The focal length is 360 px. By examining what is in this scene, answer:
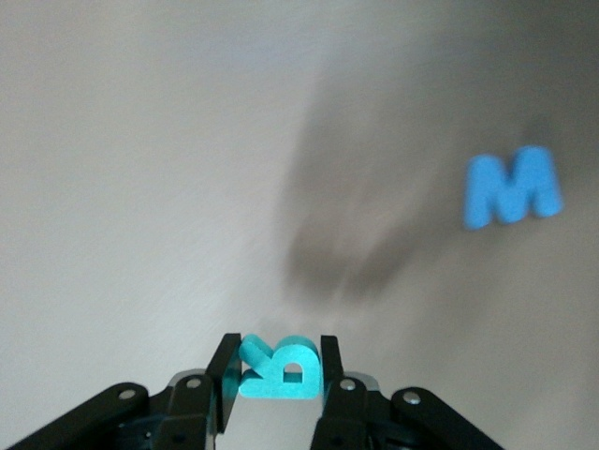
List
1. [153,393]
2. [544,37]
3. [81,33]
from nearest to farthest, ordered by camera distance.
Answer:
[544,37] < [81,33] < [153,393]

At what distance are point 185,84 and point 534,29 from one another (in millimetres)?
151

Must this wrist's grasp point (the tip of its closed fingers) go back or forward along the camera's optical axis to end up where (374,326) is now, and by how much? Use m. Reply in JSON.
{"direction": "forward", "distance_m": 0.029}

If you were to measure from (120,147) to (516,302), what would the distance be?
0.213 m

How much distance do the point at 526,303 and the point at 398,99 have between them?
118 millimetres

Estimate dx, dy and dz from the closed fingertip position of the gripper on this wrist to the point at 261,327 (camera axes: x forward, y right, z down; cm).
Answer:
(3.8, -1.2, -0.7)

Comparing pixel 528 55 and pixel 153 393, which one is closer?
pixel 528 55

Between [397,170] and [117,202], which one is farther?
[117,202]

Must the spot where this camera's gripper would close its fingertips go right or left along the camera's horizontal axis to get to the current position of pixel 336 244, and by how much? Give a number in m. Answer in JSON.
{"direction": "right", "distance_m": 0.027}

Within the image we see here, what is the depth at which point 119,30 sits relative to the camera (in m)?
0.166

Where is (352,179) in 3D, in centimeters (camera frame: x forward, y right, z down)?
(17.3, 2.4, -2.3)

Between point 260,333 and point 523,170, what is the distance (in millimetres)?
153

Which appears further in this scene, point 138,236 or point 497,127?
point 138,236

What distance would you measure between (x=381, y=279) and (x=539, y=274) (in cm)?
7.5

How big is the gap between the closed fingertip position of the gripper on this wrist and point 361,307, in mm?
53

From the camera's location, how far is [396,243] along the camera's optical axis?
0.178m

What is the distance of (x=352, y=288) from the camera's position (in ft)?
0.618

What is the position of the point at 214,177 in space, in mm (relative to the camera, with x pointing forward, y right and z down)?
(181, -44, -26)

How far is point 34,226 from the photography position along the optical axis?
0.203 metres

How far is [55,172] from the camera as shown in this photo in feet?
0.627

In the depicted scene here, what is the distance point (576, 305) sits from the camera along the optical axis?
17.5 centimetres

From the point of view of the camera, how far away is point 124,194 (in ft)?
0.623

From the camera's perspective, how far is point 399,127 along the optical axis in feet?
0.536

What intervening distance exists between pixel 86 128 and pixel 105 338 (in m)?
0.124

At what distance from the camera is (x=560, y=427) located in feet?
0.640

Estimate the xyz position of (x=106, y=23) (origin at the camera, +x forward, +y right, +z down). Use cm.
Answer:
(16.6, -9.1, -9.5)

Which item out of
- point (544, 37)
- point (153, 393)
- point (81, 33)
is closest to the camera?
point (544, 37)
